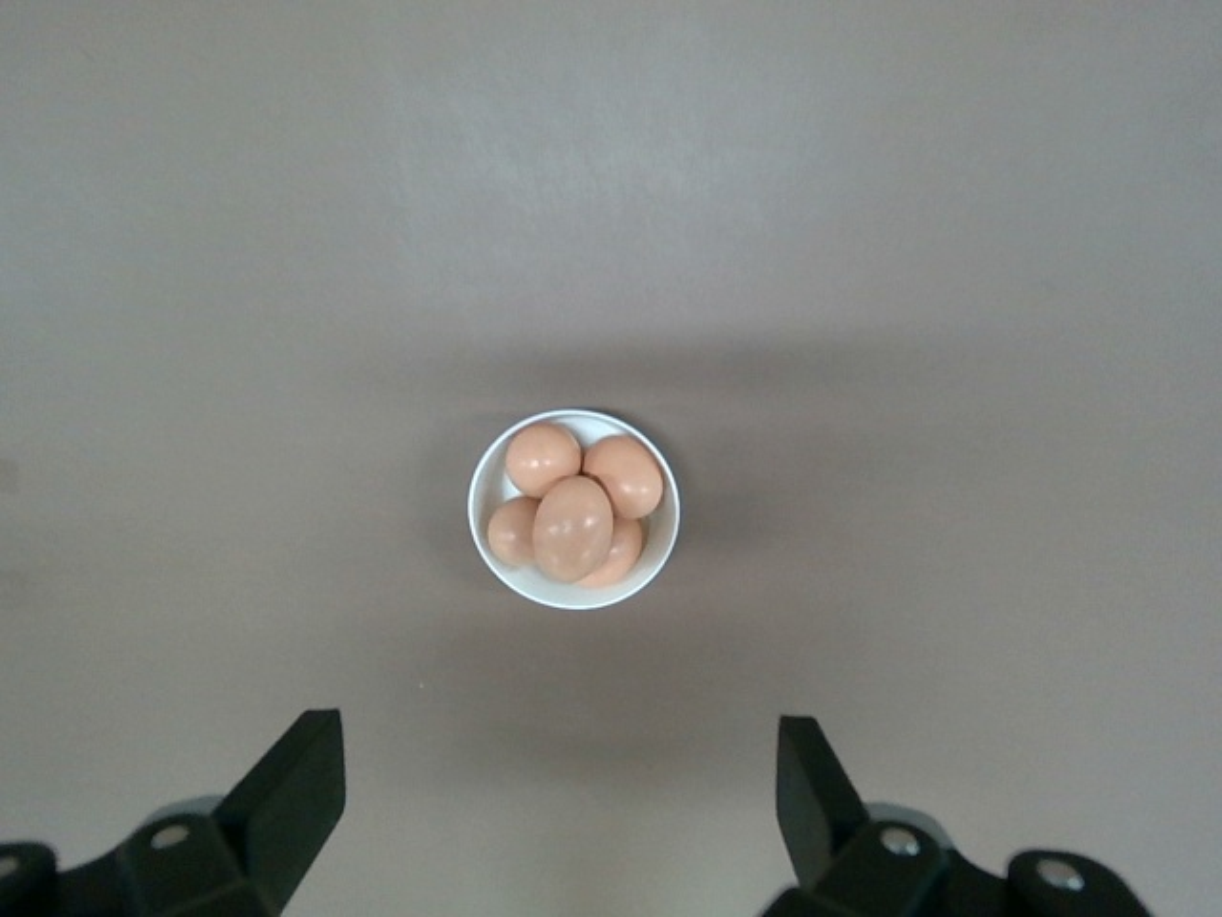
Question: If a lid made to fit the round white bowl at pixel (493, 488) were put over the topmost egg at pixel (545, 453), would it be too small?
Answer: No

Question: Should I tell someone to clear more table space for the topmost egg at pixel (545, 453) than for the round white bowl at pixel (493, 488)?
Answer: No

